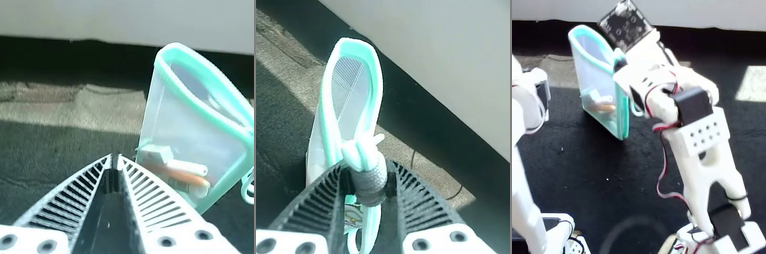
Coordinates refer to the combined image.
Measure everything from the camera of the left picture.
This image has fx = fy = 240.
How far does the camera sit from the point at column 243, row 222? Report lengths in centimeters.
33.7 cm
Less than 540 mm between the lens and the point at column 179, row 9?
yep
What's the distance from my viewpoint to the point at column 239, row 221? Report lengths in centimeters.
33.8 cm
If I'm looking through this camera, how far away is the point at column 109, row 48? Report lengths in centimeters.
52.2 cm
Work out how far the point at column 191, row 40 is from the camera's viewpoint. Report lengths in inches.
18.6 in
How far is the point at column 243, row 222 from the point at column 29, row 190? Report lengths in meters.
0.322 m
